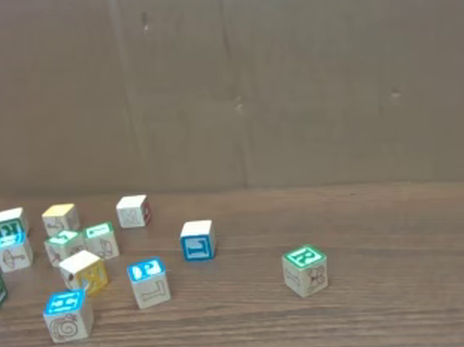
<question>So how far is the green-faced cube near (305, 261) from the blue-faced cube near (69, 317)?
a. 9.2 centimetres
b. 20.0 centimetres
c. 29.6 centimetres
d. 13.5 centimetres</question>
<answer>b</answer>
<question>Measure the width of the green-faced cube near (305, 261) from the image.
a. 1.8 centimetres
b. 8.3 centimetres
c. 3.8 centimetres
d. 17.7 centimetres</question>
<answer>c</answer>
